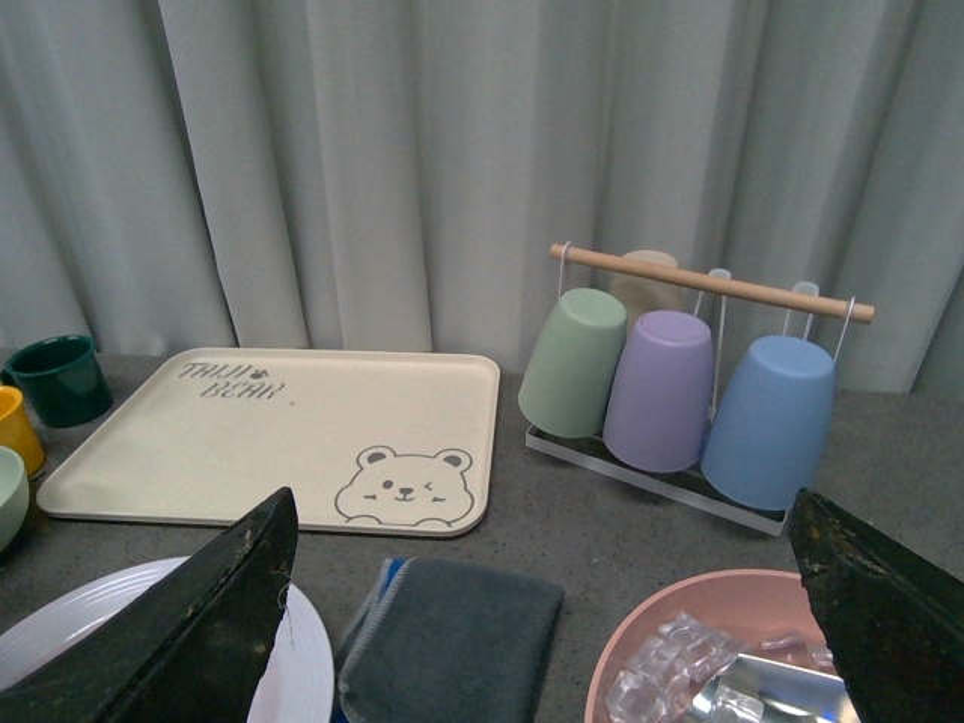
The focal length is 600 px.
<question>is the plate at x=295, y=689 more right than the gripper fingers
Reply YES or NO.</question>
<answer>NO.</answer>
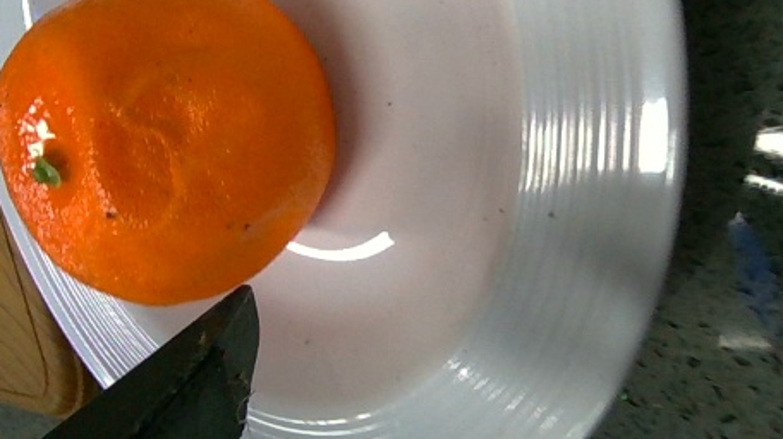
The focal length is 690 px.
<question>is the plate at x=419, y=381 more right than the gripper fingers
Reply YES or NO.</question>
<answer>NO.</answer>
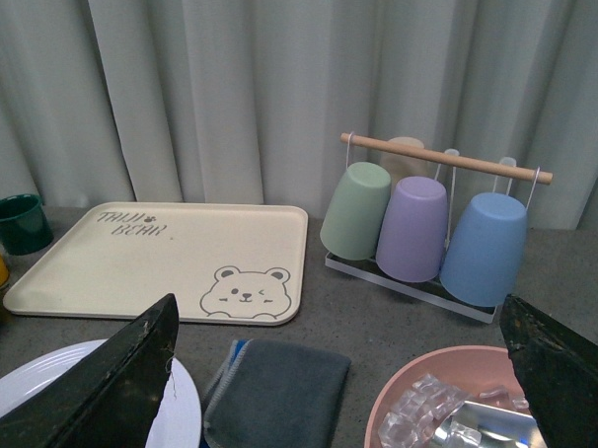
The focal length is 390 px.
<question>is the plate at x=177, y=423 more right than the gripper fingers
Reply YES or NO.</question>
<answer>NO.</answer>
